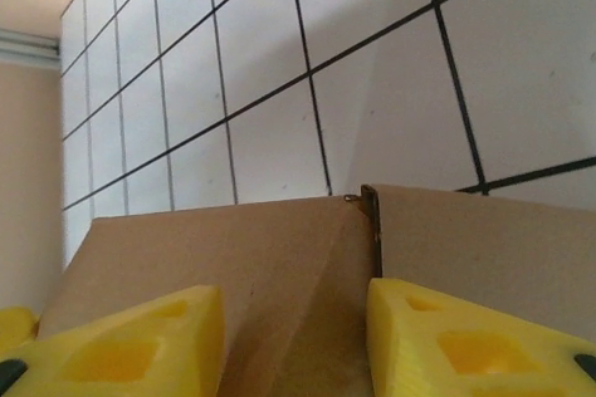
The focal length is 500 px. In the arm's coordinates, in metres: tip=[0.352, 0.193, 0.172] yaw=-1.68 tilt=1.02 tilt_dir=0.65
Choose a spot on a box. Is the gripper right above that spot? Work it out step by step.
Box: at (292, 264)
Where the gripper would land: (296, 309)
Offset right in the picture ≈ -0.005 m
Offset up in the picture ≈ 0.008 m
Picture right, in the arm's axes = (cos(yaw), sin(yaw)) = (cos(-1.68), sin(-1.68)) = (-0.109, -0.994)
Picture up, in the arm's axes = (-sin(yaw), cos(yaw)) = (0.994, -0.109)
Move = offset right × picture right + offset up × picture up = -0.005 × (-0.109, -0.994) + 0.008 × (0.994, -0.109) = (0.008, 0.004) m
Target = tip + move = (0.352, 0.193) + (0.008, 0.004) = (0.360, 0.197) m
Length of the move = √(0.008² + 0.004²) = 0.009 m
Lined up (within 0.02 m)? 0.009 < 0.02, so yes
